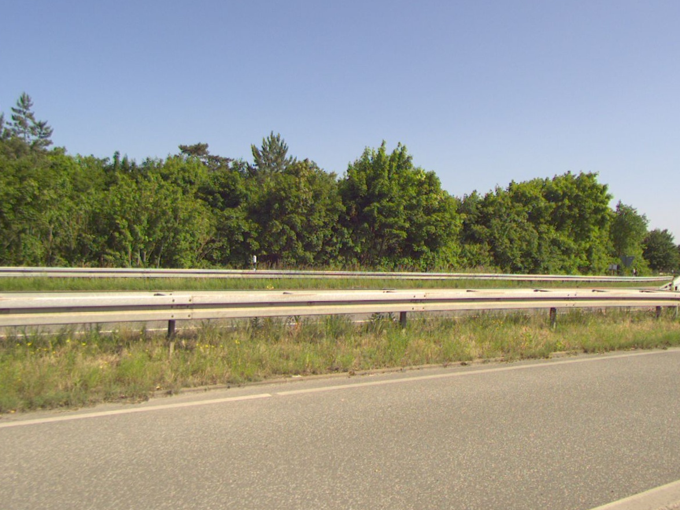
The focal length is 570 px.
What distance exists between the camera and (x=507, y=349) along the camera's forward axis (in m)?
9.10

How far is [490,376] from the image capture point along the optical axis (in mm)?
7232

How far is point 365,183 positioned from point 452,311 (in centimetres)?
2505

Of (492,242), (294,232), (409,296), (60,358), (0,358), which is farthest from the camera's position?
(492,242)

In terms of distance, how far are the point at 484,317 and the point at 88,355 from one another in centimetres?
742

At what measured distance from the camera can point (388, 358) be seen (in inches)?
309

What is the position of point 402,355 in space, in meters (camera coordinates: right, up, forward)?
(0.88, -1.37, 8.09)

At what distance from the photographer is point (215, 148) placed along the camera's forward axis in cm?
6892

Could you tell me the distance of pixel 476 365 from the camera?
25.7 feet

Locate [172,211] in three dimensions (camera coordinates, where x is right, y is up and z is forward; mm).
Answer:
(-8595, 2133, 28798)

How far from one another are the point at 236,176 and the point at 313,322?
136ft

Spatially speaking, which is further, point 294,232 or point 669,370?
point 294,232

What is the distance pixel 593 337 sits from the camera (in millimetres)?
10328

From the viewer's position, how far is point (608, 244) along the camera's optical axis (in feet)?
182

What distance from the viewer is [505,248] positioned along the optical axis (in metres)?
42.2

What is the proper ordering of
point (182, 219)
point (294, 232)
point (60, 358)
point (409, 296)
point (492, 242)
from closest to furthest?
point (60, 358), point (409, 296), point (182, 219), point (294, 232), point (492, 242)

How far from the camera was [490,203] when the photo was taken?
44.5m

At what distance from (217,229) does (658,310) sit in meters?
21.6

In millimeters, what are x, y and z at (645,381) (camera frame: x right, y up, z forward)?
(3773, -1512, 7251)

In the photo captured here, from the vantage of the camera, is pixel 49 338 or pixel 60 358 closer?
pixel 60 358

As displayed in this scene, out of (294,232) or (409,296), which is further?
(294,232)

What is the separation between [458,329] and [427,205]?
26.9 m

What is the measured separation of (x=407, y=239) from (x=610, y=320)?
24.4 metres
